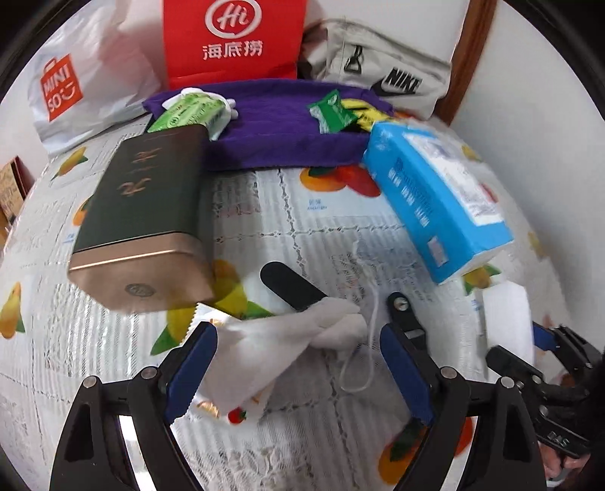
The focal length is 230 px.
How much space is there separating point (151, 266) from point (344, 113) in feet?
0.890

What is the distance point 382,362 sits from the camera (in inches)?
5.22

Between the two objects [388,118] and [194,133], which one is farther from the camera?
[388,118]

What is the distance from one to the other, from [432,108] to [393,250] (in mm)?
462

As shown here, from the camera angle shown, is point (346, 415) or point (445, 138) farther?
point (445, 138)

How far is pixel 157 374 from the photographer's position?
0.066 m

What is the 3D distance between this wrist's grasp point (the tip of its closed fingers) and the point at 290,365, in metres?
0.026

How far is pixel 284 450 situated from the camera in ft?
0.325

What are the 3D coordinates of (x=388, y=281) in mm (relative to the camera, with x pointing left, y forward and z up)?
(-68, 165, -15)

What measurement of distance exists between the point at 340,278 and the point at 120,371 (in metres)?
0.165

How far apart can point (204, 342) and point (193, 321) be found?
0.142ft

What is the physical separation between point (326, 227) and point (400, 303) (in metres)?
0.082

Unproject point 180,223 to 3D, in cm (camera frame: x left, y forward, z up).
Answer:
(5.3, 9.4, 1.8)

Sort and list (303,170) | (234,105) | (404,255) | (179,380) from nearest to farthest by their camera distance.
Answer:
(179,380) < (404,255) < (303,170) < (234,105)

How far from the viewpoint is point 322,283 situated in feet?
0.517

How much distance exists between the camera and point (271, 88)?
29.5 cm

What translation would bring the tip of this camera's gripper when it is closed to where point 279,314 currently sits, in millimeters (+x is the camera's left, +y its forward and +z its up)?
(12, 12, 3)

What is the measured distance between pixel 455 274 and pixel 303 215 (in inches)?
5.16

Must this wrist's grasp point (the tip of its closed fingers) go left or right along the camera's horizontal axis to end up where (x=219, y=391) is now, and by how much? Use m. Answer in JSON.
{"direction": "left", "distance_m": 0.040}

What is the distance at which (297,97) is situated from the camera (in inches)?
12.31

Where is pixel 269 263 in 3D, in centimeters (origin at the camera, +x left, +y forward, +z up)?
(2.0, 15.6, -0.1)

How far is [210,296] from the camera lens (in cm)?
13.0

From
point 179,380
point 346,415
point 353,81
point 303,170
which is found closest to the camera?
point 179,380

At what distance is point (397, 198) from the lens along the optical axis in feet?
0.641

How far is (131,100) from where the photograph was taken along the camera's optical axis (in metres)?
0.223

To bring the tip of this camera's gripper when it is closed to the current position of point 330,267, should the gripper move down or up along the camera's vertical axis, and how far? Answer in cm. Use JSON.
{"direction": "up", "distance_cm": 3.1}

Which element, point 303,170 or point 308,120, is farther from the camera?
point 308,120
